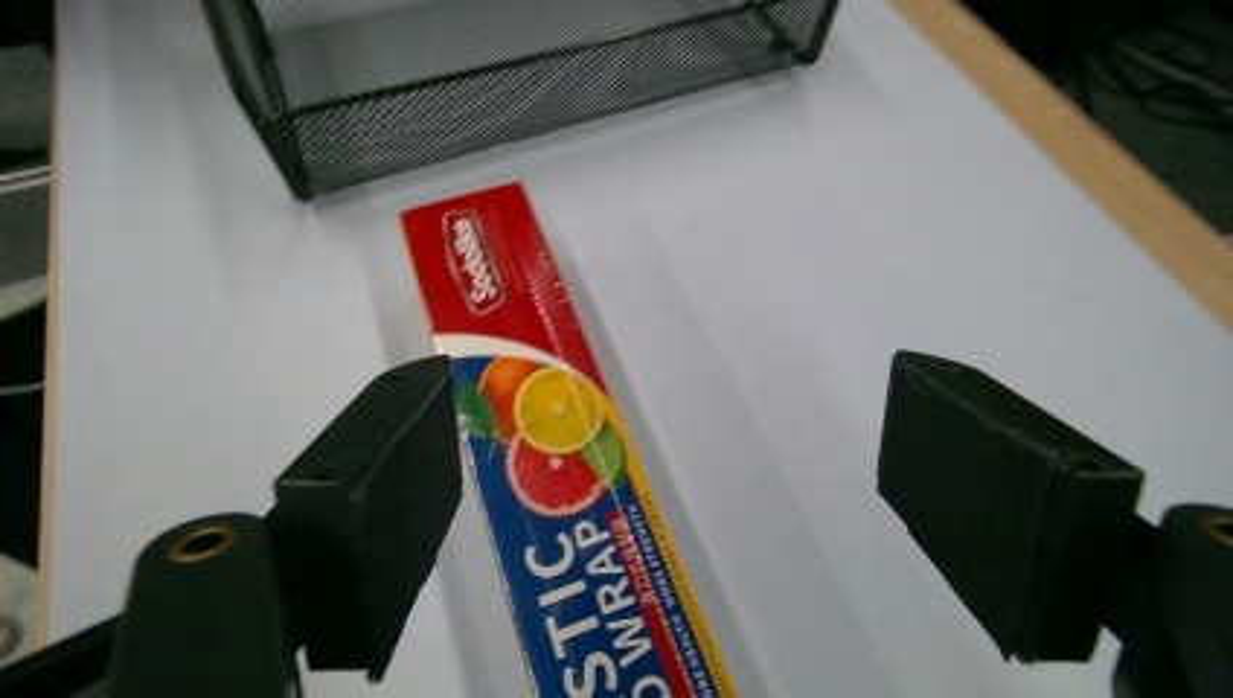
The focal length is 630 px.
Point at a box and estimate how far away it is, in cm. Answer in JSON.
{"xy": [609, 620], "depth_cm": 17.5}
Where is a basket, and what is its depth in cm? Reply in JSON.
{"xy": [399, 109], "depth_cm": 28.9}
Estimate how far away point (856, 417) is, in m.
0.275
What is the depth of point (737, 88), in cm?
37.9
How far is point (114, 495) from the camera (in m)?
0.243
